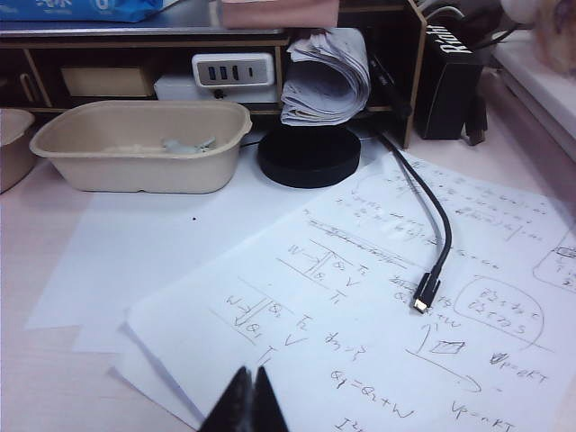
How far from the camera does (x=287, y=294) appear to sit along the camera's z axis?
27.2 centimetres

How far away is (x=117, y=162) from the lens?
33.8 centimetres

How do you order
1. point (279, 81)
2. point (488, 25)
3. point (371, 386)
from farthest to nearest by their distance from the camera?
1. point (488, 25)
2. point (279, 81)
3. point (371, 386)

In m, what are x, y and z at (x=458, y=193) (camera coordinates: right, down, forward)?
(0.144, -0.019, 0.359)

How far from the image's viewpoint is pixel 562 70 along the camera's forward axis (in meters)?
0.412

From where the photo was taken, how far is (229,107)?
40.0 centimetres

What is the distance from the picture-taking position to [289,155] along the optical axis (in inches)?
15.12

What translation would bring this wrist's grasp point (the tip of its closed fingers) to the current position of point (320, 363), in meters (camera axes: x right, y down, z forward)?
(0.024, 0.046, 0.135)

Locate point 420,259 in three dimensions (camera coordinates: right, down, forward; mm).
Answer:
(92, 32, 294)

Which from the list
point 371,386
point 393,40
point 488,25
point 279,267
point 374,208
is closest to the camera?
point 371,386

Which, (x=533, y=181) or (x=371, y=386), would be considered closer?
(x=371, y=386)

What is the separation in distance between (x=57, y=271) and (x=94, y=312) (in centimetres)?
5.7

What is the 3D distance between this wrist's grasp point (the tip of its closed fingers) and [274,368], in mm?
142

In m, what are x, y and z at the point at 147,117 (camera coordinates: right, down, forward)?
(-0.149, -0.099, 0.418)

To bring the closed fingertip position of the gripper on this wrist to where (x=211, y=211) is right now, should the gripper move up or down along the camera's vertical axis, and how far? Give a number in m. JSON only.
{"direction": "up", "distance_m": 0.040}

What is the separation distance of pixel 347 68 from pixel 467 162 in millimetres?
151

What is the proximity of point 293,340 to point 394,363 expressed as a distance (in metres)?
0.059

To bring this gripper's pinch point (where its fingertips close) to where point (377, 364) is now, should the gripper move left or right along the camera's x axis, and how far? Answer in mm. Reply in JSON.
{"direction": "right", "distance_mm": 56}

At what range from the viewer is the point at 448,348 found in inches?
9.32

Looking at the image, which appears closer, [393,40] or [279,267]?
[279,267]

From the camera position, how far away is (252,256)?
303mm

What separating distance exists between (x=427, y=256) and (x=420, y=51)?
188 mm

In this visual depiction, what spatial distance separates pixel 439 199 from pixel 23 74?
16.35 inches

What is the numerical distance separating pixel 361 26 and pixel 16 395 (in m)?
0.452

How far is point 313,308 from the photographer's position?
262mm

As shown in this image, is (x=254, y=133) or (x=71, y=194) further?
(x=254, y=133)

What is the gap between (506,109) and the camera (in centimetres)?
49.2
